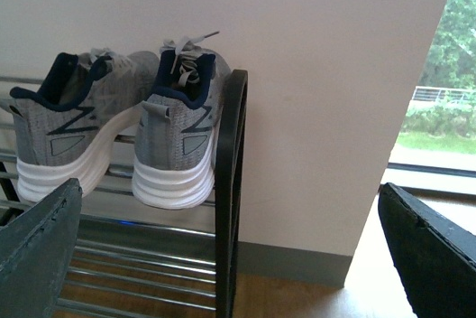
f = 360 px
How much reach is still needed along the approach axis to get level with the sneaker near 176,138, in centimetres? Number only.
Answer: 17.8
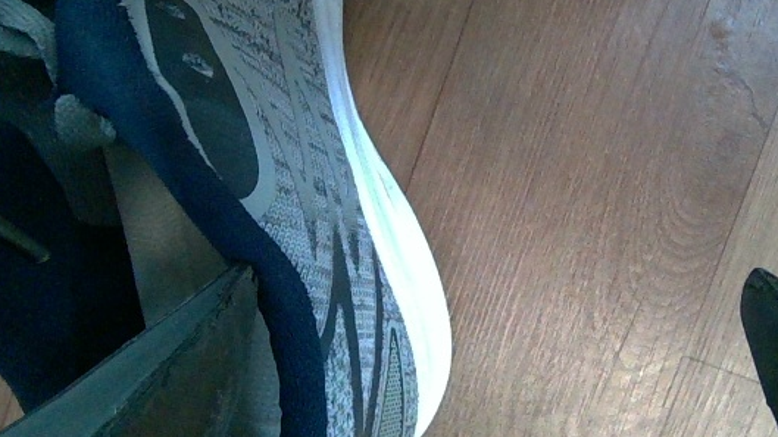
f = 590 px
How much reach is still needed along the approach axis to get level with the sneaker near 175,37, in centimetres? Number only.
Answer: 1.8
